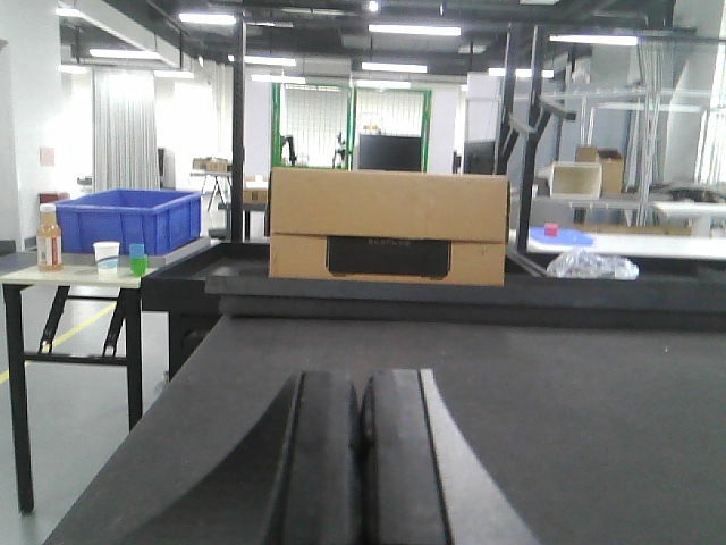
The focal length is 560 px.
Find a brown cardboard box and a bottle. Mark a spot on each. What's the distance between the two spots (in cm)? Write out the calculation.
Brown cardboard box: pixel (410, 210), depth ≈ 110.4 cm
Bottle: pixel (49, 232), depth ≈ 162.0 cm
Gap across the image ≈ 98.3 cm
Depth gap = 162.0 − 110.4 = 51.6 cm
Distance = √(gap across the image² + depth gap²) = √(98.3² + 51.6²) = 111.0 cm
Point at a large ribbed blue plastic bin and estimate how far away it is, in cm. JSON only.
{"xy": [162, 220], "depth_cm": 174.8}
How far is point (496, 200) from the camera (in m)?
1.101
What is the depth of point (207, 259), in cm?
198.2
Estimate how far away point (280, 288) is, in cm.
109.7
